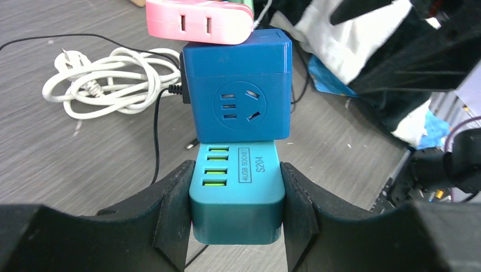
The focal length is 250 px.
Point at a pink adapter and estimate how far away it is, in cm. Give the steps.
Location: (211, 22)
Endpoints: (146, 16), (252, 25)
Apparent size = sqrt((252 - 146)^2 + (25 - 16)^2) = 106 px
Physical size: about 4.9 cm
Depth = focal length * physical size / apparent size = 250 * 4.9 / 106 = 11.6 cm
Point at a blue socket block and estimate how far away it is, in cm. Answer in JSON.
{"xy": [236, 192], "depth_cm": 11.8}
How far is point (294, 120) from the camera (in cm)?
41.5
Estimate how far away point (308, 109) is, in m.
0.434
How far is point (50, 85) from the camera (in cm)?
25.1
